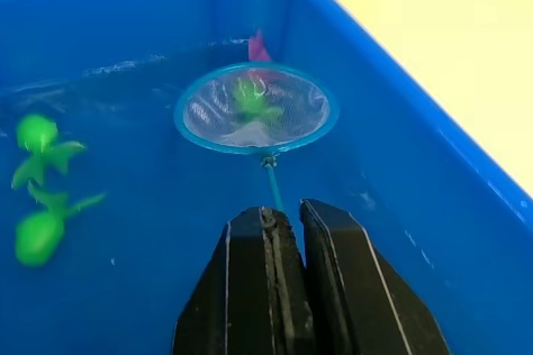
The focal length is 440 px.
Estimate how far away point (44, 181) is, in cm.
20.3
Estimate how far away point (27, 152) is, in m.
0.21
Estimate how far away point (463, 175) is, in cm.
15.9
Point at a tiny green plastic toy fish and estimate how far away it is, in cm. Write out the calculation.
Location: (37, 134)
Endpoints: (12, 187), (56, 129)
Size in the image = sqrt((56 - 12)**2 + (187 - 129)**2) = 73 px
True size ~ 3.5 cm
Distance from the camera = focal length * true size / size in the image = 440 * 3.5 / 73 = 21.1 cm
